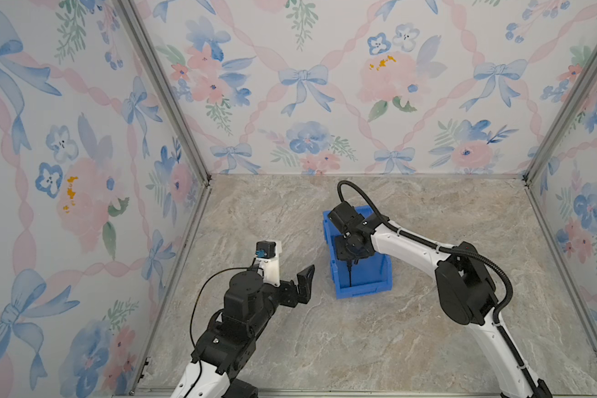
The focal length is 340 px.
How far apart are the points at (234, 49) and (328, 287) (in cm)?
69.7
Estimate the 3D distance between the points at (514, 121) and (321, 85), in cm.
61.9
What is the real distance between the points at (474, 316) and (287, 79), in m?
0.784
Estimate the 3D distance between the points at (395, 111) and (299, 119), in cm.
30.3
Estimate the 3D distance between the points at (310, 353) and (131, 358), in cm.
45.3
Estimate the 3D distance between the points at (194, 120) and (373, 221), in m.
0.710
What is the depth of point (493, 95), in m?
1.015
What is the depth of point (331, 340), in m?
0.867
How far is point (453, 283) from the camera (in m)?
0.585
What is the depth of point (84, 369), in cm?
69.9
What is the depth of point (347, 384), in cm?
80.5
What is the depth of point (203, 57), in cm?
92.6
